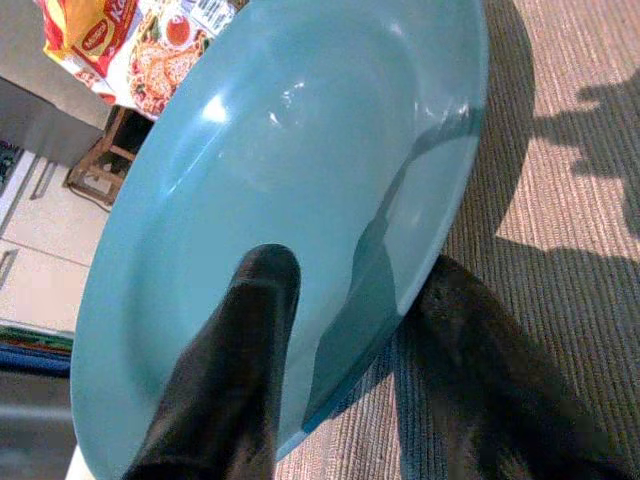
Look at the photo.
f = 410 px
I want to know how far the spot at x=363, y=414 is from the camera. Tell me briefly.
Roughly 4.0 inches.

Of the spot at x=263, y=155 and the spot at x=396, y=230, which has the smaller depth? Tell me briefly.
Going with the spot at x=396, y=230.

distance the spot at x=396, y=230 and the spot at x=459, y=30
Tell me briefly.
Looks like 2.1 inches.

